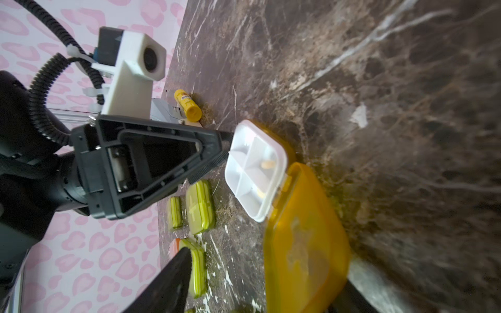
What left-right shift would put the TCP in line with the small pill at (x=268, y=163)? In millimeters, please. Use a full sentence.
The left/right gap between the gripper fingers and the small pill at (x=268, y=163) measures 15 mm to the right.
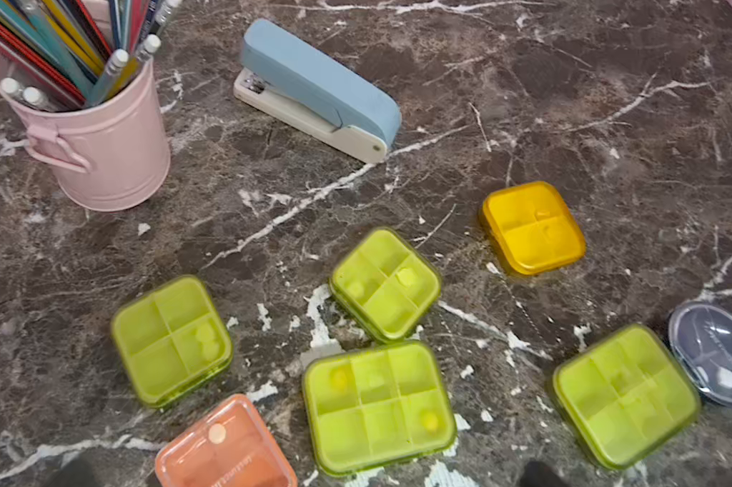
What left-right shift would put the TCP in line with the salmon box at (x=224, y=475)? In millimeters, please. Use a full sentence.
The left/right gap between the gripper fingers and the salmon box at (x=224, y=475) measures 49 mm to the left.
